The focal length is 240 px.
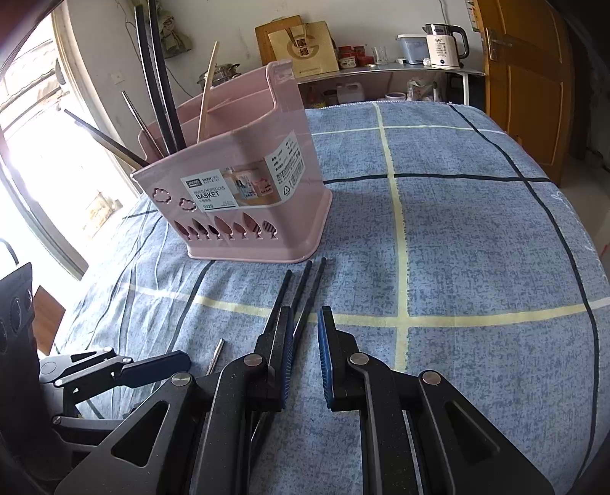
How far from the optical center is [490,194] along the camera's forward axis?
0.541ft

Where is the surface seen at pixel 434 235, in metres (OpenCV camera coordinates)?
(0.099, -0.015, 0.158)

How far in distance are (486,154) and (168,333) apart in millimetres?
397

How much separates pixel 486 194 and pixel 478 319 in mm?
130

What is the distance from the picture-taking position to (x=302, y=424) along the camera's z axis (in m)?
0.106

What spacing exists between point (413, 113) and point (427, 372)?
0.424 meters

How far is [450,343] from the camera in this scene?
0.108m

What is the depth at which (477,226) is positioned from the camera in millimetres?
149

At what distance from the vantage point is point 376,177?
0.742 ft

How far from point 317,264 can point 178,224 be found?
0.447ft

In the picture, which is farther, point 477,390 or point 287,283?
point 287,283

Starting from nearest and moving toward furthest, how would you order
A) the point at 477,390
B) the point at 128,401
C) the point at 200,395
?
1. the point at 200,395
2. the point at 477,390
3. the point at 128,401

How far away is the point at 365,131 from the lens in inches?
12.33

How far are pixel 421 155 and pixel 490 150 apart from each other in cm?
10.6

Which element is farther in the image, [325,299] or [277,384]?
[325,299]

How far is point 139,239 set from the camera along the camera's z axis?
0.305m

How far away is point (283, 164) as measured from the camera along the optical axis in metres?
0.138

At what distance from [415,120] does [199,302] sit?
0.402 metres

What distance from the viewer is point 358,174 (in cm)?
23.8

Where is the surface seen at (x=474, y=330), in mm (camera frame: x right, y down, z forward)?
(101, 44, 106)

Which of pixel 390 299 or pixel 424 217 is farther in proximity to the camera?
pixel 424 217

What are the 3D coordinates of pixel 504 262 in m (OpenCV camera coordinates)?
(0.145, 0.005, 0.123)

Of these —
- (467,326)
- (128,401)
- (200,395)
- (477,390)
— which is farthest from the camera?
(128,401)
